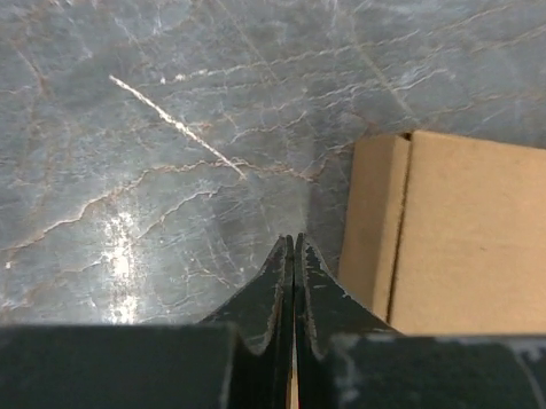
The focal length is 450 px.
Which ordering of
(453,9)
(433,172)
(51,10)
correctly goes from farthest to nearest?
(453,9), (51,10), (433,172)

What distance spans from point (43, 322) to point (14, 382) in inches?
7.22

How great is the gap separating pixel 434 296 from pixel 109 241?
132 mm

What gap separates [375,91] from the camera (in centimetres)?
20.2

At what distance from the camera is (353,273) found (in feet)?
0.602

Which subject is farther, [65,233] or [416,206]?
[65,233]

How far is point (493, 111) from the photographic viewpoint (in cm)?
21.1

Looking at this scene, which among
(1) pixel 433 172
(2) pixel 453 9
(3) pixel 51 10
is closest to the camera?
(1) pixel 433 172

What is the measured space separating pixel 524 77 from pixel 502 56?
0.016 metres

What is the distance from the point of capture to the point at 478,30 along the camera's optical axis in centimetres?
20.6

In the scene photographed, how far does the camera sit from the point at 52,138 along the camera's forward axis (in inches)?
7.34

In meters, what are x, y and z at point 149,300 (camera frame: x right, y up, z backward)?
(-0.053, -0.041, -0.198)

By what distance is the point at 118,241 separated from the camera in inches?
7.63

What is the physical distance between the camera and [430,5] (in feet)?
0.662

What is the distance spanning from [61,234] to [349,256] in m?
0.121

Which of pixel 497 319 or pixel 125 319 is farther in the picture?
pixel 125 319

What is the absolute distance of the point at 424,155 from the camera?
154 millimetres

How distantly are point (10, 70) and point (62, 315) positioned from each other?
102 millimetres

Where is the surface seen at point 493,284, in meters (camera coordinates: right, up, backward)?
(0.081, -0.029, -0.160)

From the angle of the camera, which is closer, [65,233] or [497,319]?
[497,319]

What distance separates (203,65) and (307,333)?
14.6 centimetres

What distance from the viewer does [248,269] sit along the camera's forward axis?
203 millimetres

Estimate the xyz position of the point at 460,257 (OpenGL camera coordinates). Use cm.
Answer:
(6.7, -1.9, -15.8)
